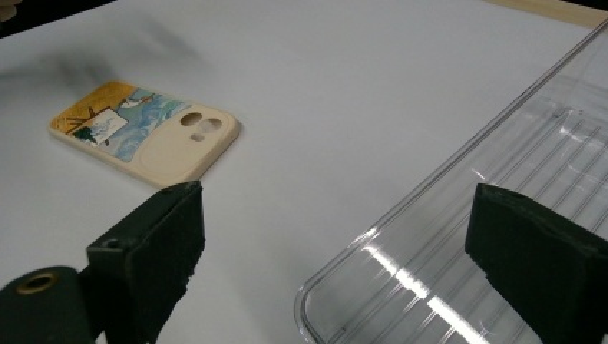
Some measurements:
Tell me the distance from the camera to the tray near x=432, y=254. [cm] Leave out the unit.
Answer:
16.8
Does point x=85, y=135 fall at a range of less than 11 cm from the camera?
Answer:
nope
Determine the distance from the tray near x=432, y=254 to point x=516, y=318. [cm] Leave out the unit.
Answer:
4.5
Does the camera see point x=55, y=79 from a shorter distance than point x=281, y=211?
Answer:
nope
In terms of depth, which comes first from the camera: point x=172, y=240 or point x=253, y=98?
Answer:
point x=172, y=240
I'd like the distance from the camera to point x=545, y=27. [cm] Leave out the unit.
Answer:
28.0
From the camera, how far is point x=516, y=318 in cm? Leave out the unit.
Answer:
14.4
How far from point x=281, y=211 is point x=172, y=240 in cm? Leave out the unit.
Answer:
13.0
